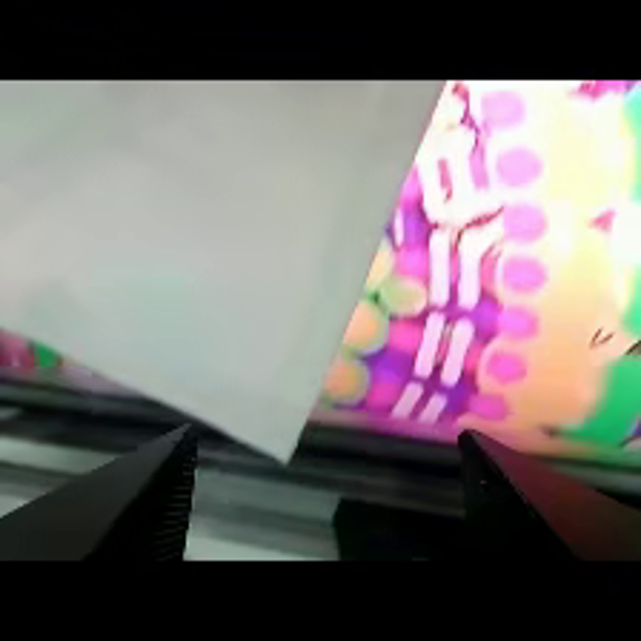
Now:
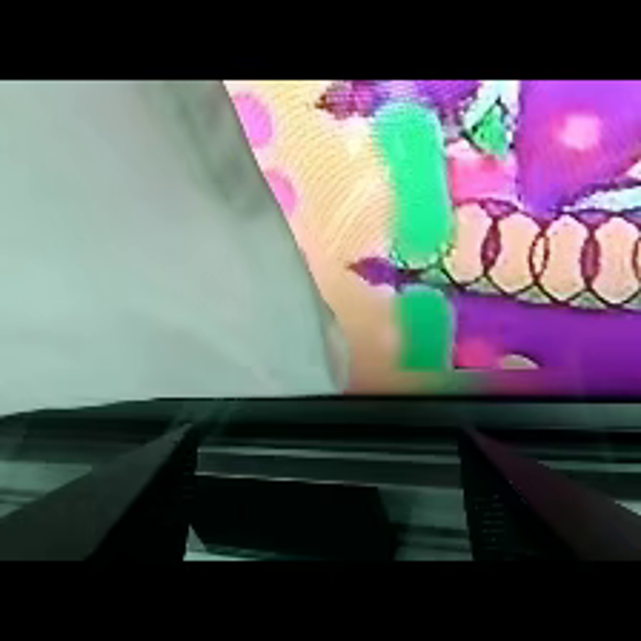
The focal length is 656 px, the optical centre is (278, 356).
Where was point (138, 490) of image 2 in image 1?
on the gripper
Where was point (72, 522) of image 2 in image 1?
on the gripper
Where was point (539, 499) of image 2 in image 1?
on the gripper
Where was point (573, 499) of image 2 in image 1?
on the gripper
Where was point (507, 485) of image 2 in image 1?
on the gripper
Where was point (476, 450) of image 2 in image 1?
on the gripper
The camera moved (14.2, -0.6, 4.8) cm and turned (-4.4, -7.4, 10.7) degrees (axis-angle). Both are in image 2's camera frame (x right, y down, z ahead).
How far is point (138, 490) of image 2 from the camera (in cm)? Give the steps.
In image 1: it moves with the camera, so can't triangulate
Estimated depth ≈ 12.8 cm
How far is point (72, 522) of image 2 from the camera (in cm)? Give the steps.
In image 1: it moves with the camera, so can't triangulate
Estimated depth ≈ 10.9 cm
